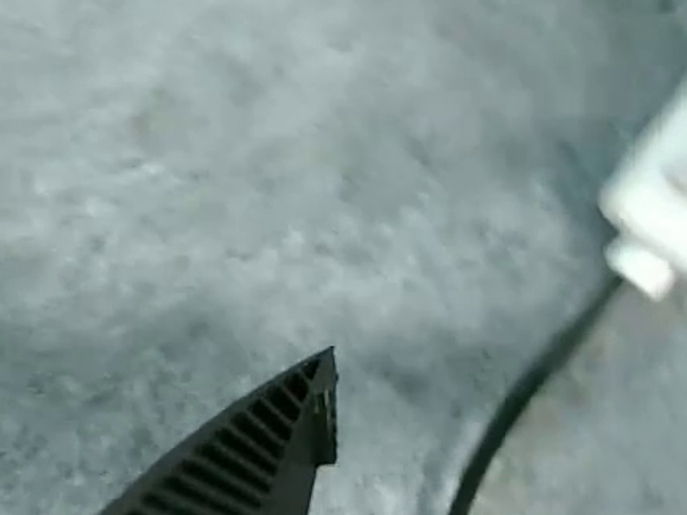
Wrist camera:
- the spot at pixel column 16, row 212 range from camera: 17.0 cm
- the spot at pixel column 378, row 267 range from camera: 15.7 cm
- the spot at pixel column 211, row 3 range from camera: 15.8 cm
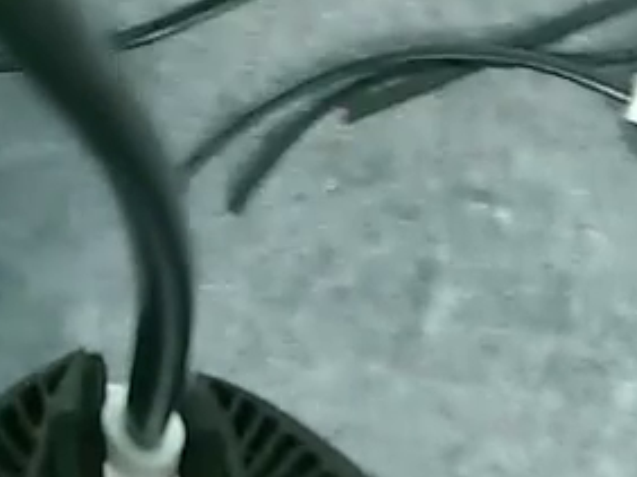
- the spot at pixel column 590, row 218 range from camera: 25.4 cm
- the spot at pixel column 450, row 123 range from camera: 26.1 cm
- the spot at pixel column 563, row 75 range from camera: 25.9 cm
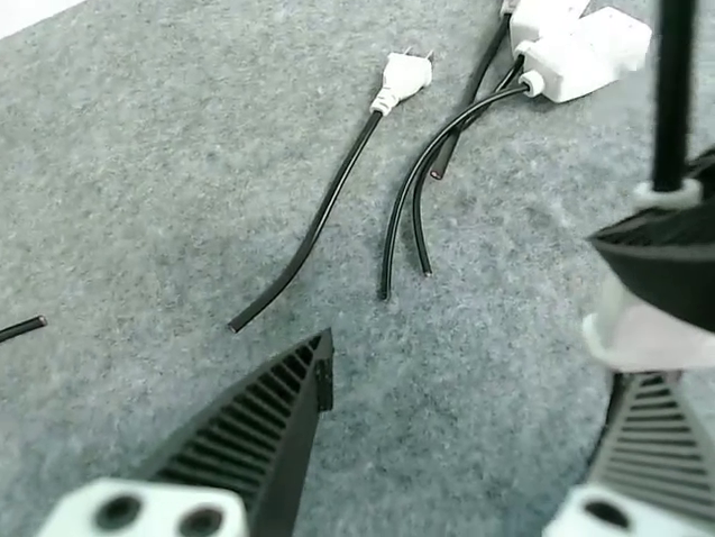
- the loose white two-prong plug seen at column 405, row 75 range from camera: 24.8 cm
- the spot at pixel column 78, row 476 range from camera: 19.8 cm
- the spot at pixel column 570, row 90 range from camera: 22.2 cm
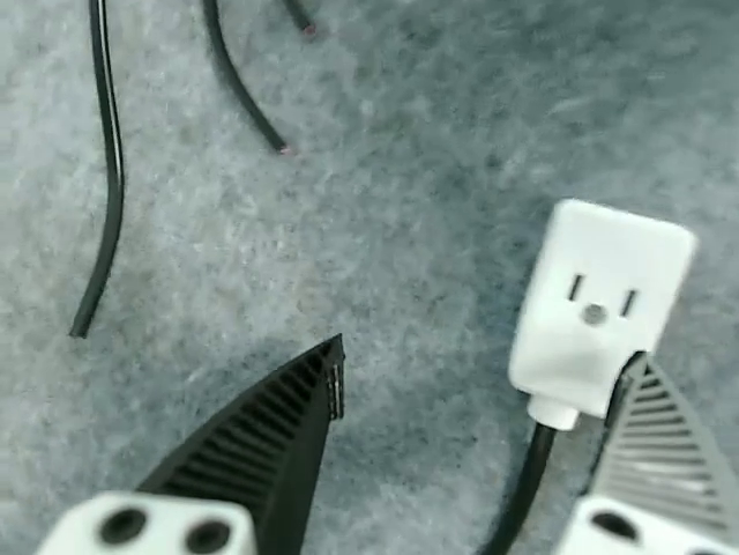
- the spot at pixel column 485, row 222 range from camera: 14.6 cm
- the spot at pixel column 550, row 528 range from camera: 14.5 cm
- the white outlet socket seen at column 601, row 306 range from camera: 12.6 cm
